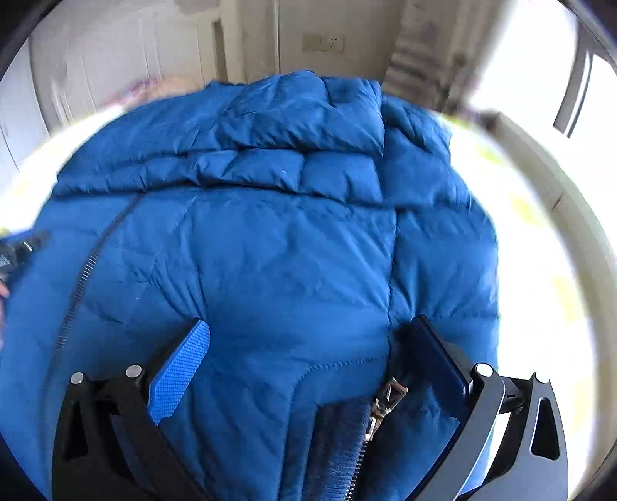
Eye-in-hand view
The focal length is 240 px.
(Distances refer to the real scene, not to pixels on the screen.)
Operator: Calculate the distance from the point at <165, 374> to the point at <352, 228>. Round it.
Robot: 5 inches
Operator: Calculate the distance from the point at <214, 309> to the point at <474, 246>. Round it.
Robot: 7 inches
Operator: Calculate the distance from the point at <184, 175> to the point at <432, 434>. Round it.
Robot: 9 inches
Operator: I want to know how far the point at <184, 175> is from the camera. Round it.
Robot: 6 inches
